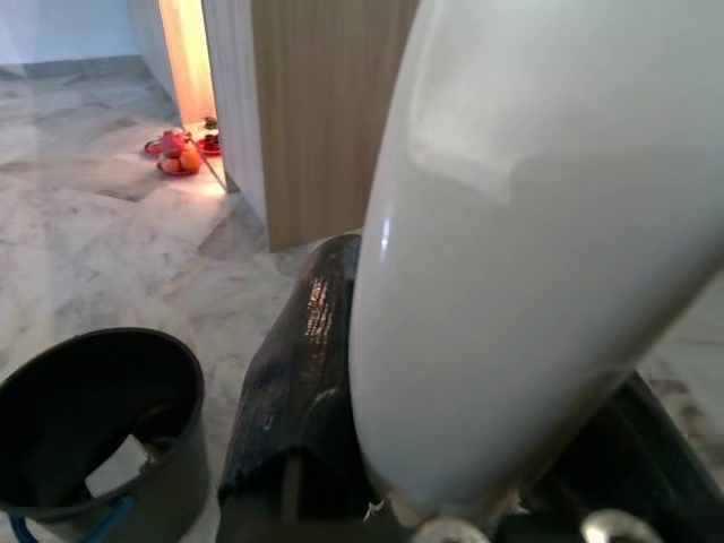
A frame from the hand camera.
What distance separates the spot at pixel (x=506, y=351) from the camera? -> 6.9 centimeters.
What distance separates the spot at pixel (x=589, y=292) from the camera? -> 6.2 centimeters.
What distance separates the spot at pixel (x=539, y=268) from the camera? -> 6.3 centimeters.
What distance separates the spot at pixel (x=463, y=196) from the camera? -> 6.6 centimeters.
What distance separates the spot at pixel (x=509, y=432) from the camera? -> 7.6 centimeters.
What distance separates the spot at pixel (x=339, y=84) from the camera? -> 110.0 centimeters.
